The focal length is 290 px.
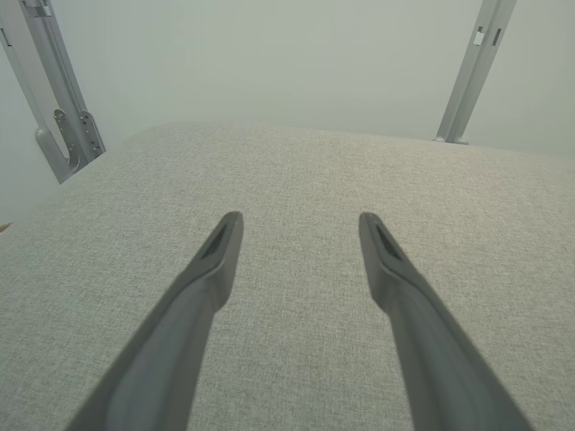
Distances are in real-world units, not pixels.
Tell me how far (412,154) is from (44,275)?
396mm

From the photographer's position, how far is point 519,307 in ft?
0.66

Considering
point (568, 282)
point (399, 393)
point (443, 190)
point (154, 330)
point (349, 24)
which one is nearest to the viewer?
point (154, 330)

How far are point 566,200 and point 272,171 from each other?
317mm

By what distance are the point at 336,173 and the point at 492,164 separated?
0.20 m

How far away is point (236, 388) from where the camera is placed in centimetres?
16.8

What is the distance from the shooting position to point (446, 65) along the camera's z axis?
622 millimetres

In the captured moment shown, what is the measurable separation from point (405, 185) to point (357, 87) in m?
0.45

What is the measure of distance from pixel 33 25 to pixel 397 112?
33.14 inches

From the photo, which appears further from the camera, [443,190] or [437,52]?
[437,52]

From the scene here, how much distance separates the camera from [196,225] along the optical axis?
0.26m

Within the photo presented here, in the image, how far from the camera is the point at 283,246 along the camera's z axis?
240 millimetres

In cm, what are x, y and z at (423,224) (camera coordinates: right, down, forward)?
(12.4, 0.8, 26.3)

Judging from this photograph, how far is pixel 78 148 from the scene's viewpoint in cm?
77.7

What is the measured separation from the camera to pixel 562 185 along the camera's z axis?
1.053ft

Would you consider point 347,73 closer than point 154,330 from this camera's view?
No

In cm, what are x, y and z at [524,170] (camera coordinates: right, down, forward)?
(29.0, -5.5, 34.6)

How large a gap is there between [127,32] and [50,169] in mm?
366

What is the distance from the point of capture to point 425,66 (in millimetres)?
627

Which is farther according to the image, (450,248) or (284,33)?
(284,33)

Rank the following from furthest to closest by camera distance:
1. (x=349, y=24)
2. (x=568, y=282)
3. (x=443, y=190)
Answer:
(x=349, y=24) → (x=443, y=190) → (x=568, y=282)

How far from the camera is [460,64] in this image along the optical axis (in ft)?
2.03

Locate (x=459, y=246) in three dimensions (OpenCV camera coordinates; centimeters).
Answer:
(14.5, 2.6, 24.3)
